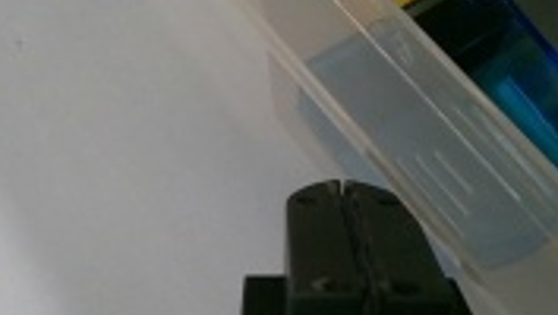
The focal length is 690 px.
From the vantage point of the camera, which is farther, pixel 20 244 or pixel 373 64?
pixel 20 244

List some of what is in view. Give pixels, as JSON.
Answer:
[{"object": "blue block", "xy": [534, 99]}]

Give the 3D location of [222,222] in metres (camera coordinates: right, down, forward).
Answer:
(-0.016, 0.018, 0.190)

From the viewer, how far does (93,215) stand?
7.57 inches

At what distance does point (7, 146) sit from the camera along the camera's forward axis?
20.3 centimetres

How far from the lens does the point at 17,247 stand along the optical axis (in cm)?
18.9

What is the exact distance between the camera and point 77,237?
19.0 centimetres

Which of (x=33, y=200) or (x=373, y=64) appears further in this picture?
(x=33, y=200)

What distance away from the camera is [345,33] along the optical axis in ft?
0.339

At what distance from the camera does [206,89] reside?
0.207 meters

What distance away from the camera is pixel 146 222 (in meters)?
0.191

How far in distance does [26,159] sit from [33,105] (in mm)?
18

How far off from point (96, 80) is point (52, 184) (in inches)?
1.40

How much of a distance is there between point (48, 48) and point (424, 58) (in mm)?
152

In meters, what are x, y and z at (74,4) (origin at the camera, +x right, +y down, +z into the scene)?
(-0.066, -0.049, 0.223)

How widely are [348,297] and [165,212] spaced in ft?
0.395

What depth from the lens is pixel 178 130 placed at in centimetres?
20.2
